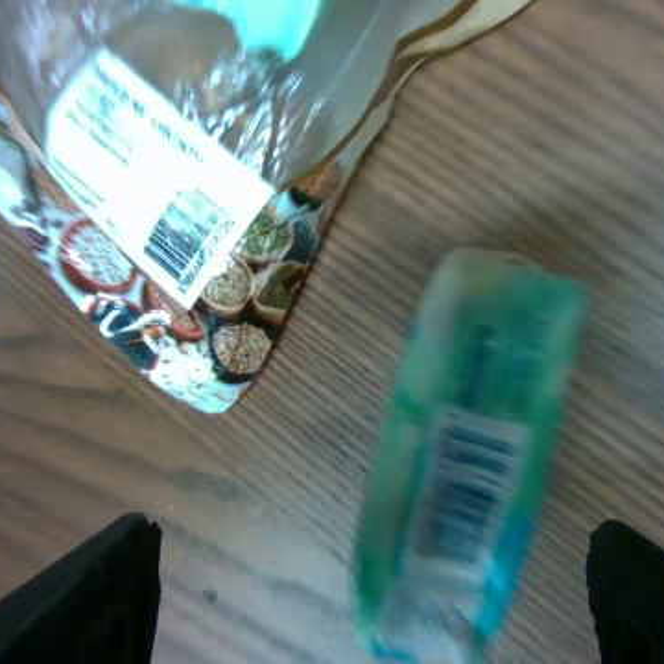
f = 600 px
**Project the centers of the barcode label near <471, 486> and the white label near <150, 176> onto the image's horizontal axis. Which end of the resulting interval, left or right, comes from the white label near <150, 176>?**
Left.

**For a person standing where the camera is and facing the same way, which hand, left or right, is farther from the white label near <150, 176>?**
Right.

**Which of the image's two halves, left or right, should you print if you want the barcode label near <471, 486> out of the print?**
Left.

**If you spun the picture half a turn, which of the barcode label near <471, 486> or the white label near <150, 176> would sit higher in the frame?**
The barcode label.

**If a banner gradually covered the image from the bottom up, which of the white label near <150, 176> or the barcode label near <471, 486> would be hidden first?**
The barcode label.

